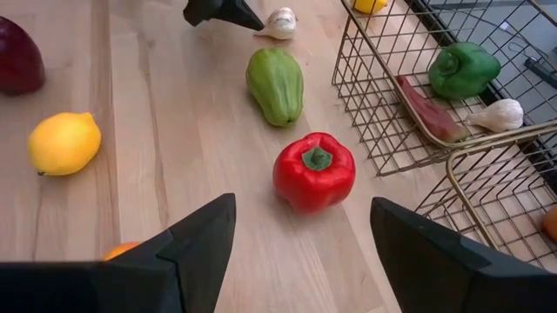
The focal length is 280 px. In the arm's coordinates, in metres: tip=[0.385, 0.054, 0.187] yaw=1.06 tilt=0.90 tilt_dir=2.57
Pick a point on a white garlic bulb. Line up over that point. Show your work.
White garlic bulb: pixel (499, 117)
Where the gripper would land: (276, 277)
Error right in the picture: about 0.307 m
Error up in the picture: about 0.207 m
Picture right, in the arm's axes = (cos(yaw), sin(yaw)) = (cos(1.06), sin(1.06)) = (0.489, 0.872)
Picture up, in the arm's axes = (-sin(yaw), cos(yaw)) = (-0.872, 0.489)
Move = error right * picture right + error up * picture up = 0.307 * (0.489, 0.872) + 0.207 * (-0.872, 0.489) = (-0.030, 0.369) m
New position = tip + move = (0.385, 0.054) + (-0.030, 0.369) = (0.355, 0.423) m
Length of the move = sqrt((-0.030)^2 + 0.369^2) = 0.370 m
Already lined up (within 0.02 m)? 0.370 >= 0.02, so no
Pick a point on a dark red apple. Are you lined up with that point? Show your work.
Dark red apple: pixel (22, 66)
Where the gripper would land: (276, 277)
Error right in the picture: about -0.282 m
Error up in the picture: about 0.198 m
Picture right, in the arm's axes = (cos(yaw), sin(yaw)) = (cos(1.06), sin(1.06)) = (0.489, 0.872)
Picture up, in the arm's axes = (-sin(yaw), cos(yaw)) = (-0.872, 0.489)
Move = error right * picture right + error up * picture up = -0.282 * (0.489, 0.872) + 0.198 * (-0.872, 0.489) = (-0.311, -0.149) m
New position = tip + move = (0.385, 0.054) + (-0.311, -0.149) = (0.074, -0.095) m
Length of the move = sqrt((-0.311)^2 + (-0.149)^2) = 0.345 m
Lined up (within 0.02 m)? 0.345 >= 0.02, so no
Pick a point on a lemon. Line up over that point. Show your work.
Lemon: pixel (64, 137)
Where the gripper would land: (276, 277)
Error right in the picture: about -0.209 m
Error up in the picture: about 0.112 m
Picture right, in the arm's axes = (cos(yaw), sin(yaw)) = (cos(1.06), sin(1.06)) = (0.489, 0.872)
Picture up, in the arm's axes = (-sin(yaw), cos(yaw)) = (-0.872, 0.489)
Move = error right * picture right + error up * picture up = -0.209 * (0.489, 0.872) + 0.112 * (-0.872, 0.489) = (-0.200, -0.127) m
New position = tip + move = (0.385, 0.054) + (-0.200, -0.127) = (0.185, -0.073) m
Length of the move = sqrt((-0.200)^2 + (-0.127)^2) = 0.237 m
Already lined up (within 0.02 m)? 0.237 >= 0.02, so no
